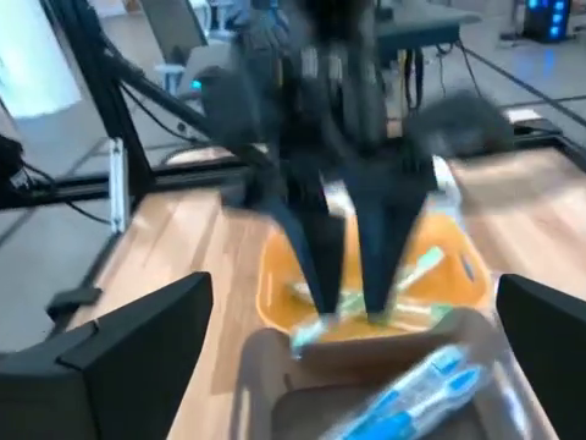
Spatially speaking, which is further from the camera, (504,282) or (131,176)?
(131,176)

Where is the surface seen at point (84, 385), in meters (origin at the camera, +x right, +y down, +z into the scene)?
(-0.031, 0.024, 0.060)

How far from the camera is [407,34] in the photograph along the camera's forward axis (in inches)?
38.73

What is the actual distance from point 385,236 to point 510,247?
1.164 feet

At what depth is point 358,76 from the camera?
0.212m

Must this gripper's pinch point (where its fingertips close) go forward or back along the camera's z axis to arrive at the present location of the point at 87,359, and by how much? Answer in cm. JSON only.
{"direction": "back", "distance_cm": 4.6}

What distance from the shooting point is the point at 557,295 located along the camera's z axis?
0.085 meters

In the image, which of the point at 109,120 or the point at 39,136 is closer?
the point at 109,120

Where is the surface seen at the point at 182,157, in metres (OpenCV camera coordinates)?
(-0.219, -0.126, 0.810)

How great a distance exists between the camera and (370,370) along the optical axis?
1.142 feet

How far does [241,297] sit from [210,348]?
75 millimetres

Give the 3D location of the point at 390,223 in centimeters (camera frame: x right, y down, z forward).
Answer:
(5.1, 0.2, 20.2)

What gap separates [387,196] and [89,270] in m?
0.495

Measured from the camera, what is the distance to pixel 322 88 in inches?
7.55

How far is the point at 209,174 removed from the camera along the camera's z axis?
2.377ft

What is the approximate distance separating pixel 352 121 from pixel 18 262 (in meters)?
2.505

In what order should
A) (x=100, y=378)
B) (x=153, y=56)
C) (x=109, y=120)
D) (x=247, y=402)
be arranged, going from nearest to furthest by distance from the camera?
(x=100, y=378), (x=247, y=402), (x=109, y=120), (x=153, y=56)

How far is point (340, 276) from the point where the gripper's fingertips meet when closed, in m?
0.132

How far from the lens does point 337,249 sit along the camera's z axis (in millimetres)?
245

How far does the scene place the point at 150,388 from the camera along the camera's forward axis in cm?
7.8

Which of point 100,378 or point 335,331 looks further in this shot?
point 335,331

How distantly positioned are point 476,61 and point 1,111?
4827 mm

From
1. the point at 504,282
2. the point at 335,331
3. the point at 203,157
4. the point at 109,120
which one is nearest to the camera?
the point at 504,282

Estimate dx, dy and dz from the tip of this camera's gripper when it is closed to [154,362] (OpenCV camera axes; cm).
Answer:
(-4.5, 0.8, -2.9)

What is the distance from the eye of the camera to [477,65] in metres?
3.838

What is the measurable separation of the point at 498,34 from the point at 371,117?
17.794ft

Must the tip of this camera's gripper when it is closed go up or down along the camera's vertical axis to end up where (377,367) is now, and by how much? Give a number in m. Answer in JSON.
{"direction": "down", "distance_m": 0.111}
